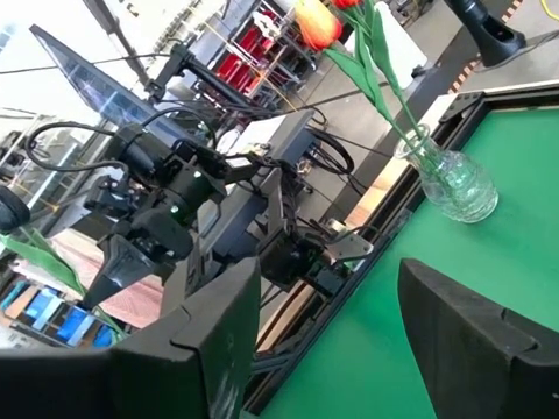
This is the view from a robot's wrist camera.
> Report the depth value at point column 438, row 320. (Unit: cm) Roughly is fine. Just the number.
8
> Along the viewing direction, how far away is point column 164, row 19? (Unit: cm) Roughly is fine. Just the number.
428
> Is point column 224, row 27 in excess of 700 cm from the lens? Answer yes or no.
no
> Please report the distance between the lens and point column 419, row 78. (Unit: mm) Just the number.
3084
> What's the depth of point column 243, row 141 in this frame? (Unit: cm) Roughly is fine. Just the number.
125
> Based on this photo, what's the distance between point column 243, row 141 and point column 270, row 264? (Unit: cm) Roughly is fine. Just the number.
78
